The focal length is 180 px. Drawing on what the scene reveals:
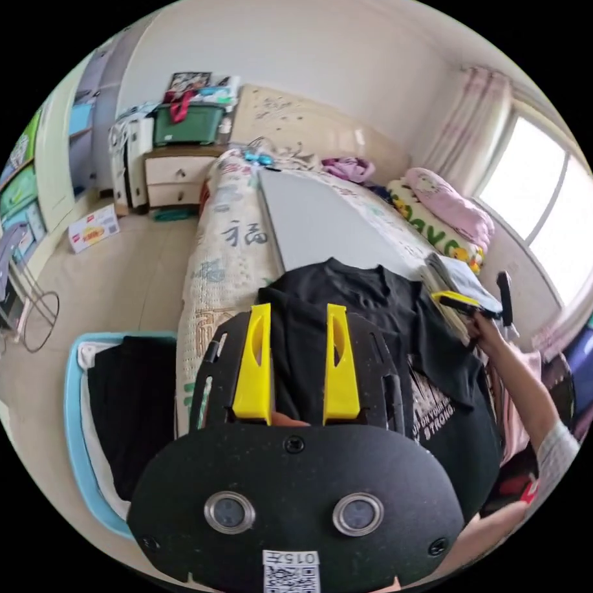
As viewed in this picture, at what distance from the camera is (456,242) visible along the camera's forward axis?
0.898 meters

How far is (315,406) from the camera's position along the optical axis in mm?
197

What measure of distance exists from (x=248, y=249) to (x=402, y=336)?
37.4 cm

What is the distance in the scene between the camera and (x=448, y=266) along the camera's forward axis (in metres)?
0.466

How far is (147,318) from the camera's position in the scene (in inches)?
25.67

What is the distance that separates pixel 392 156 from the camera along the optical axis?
1527 mm

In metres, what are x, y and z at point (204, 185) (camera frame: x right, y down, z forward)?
(-0.610, -0.731, 0.982)

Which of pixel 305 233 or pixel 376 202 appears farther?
pixel 376 202

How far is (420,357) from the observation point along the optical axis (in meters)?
0.285

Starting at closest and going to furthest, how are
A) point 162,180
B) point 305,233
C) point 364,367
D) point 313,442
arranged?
1. point 313,442
2. point 364,367
3. point 305,233
4. point 162,180

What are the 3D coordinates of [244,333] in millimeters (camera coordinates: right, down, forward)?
(-28, 20, 94)

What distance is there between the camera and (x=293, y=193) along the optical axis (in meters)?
0.696

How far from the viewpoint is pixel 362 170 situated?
138.5cm

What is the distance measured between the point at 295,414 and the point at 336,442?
17.1cm

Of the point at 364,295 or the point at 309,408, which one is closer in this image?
the point at 309,408

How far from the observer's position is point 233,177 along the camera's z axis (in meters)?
0.683

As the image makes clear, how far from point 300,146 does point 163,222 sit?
128.4cm

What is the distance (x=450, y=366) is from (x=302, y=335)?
34.1cm

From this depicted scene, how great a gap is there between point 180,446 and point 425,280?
2.215 feet

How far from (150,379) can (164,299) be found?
0.581 meters

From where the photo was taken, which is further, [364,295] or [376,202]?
[376,202]

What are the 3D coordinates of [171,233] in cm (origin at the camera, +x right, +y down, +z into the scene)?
(-85.7, -43.9, 103.4)

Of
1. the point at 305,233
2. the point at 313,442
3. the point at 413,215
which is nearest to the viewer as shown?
the point at 313,442
